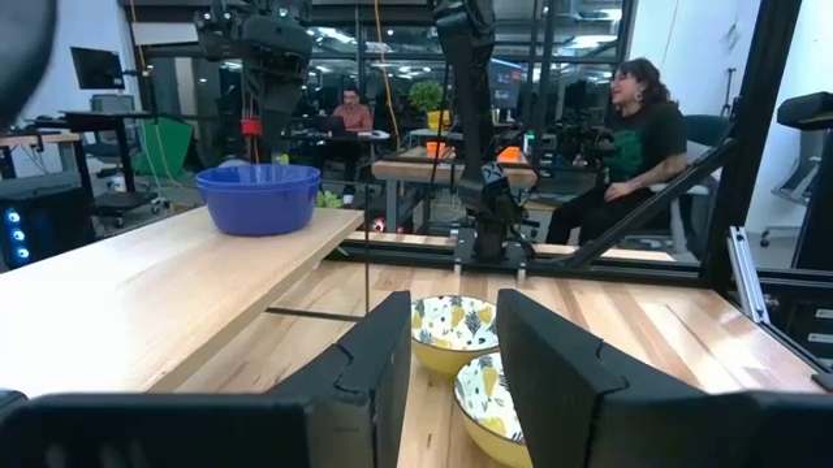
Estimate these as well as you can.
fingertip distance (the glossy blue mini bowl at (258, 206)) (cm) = 31.9
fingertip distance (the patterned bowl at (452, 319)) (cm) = 39.6
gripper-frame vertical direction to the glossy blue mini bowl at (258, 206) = down
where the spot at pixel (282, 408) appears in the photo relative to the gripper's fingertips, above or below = below
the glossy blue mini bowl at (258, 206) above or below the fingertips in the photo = above
